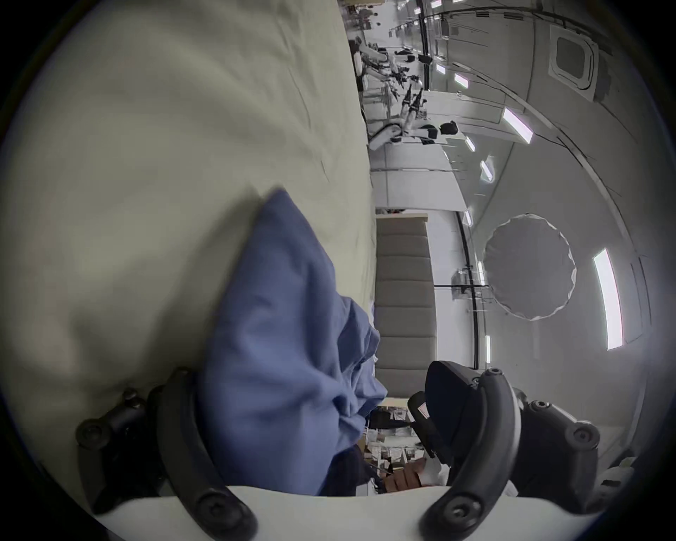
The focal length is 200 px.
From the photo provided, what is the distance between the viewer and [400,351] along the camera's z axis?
916 millimetres

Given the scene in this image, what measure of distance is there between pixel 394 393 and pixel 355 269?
72.9 cm

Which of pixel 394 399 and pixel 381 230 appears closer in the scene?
pixel 394 399

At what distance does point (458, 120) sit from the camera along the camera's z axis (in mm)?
4064

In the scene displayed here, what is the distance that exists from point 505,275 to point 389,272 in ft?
3.117

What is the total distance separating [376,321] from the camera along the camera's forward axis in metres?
1.011

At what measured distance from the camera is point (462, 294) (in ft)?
20.949

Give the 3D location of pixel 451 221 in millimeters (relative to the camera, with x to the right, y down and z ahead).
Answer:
(4919, -2204, 7688)

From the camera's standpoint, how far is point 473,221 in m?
7.626

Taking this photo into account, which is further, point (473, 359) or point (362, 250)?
point (473, 359)

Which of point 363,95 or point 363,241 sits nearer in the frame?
point 363,241

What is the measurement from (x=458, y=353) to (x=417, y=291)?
20.769 feet

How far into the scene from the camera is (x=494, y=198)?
6.277 m

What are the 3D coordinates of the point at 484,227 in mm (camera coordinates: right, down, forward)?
(6289, -1911, 6979)

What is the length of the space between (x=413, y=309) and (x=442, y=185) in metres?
2.780

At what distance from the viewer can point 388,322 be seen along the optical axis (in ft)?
3.266

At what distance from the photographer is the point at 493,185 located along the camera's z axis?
618.9cm

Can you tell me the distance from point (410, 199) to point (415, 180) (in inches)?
20.04

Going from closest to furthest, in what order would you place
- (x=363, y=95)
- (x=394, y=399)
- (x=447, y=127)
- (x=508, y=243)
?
(x=394, y=399) < (x=508, y=243) < (x=447, y=127) < (x=363, y=95)

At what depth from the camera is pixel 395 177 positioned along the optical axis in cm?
312.1

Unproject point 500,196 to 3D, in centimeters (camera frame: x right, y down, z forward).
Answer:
(640.4, -296.6, 582.8)

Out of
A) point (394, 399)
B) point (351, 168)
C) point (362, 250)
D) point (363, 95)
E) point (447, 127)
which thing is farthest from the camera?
point (363, 95)

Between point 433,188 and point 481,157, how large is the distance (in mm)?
6408
